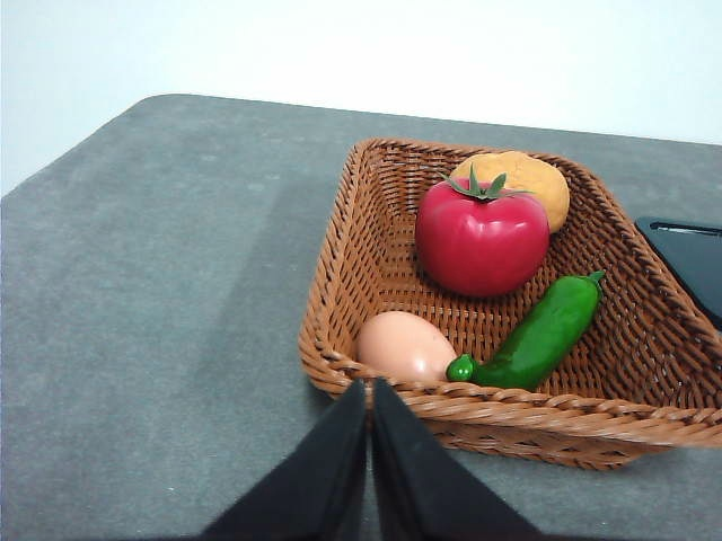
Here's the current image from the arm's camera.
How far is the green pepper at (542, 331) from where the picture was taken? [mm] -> Roughly 275 mm.
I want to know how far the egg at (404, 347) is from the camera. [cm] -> Roughly 24.1 cm.
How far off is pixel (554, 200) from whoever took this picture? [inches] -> Roughly 14.9 in.
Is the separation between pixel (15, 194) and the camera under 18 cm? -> No.
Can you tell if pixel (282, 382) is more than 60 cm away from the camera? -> No.
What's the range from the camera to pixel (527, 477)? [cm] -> Roughly 24.3 cm.
